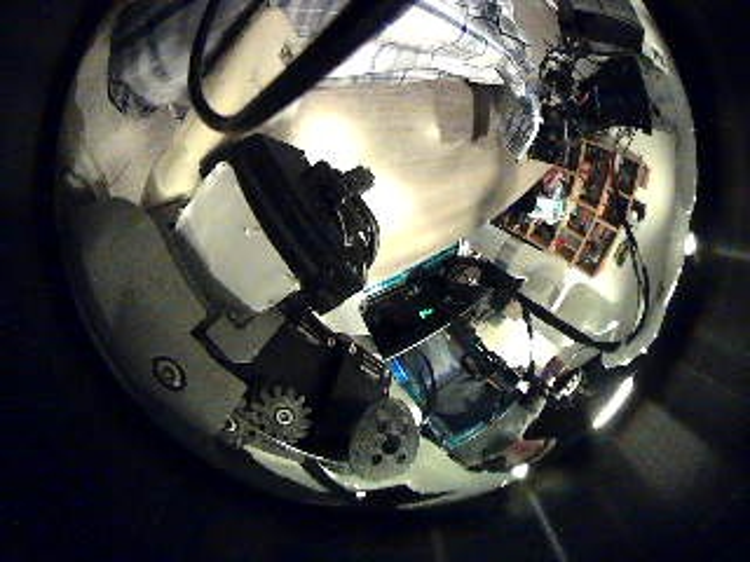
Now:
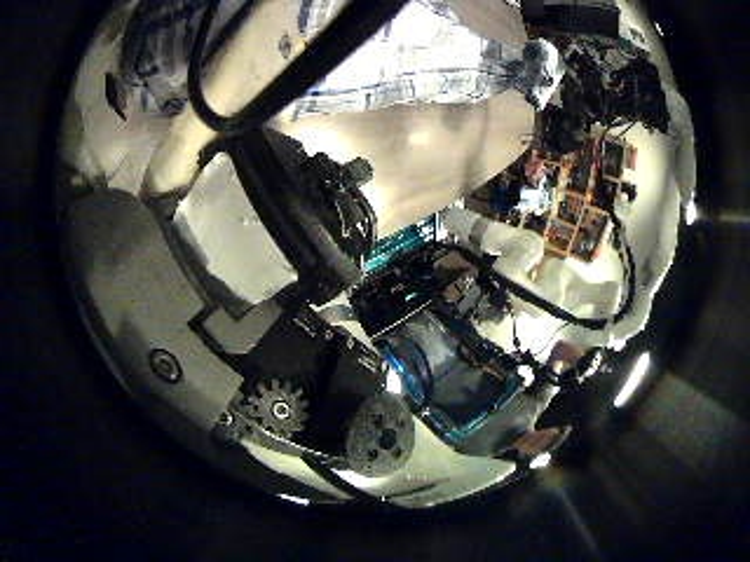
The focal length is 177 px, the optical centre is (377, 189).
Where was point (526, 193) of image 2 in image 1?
[540, 201]
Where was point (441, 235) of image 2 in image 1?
[462, 251]
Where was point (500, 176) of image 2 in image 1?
hidden
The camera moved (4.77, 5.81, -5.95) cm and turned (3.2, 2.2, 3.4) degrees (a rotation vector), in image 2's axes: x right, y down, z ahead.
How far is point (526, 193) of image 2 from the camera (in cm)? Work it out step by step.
In image 1: (540, 201)
Lens distortion: too large to triangulate
Depth by eye ≈ 125.0 cm
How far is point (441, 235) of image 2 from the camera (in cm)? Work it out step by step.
In image 1: (462, 251)
Lens distortion: too large to triangulate
Depth by eye ≈ 58.8 cm
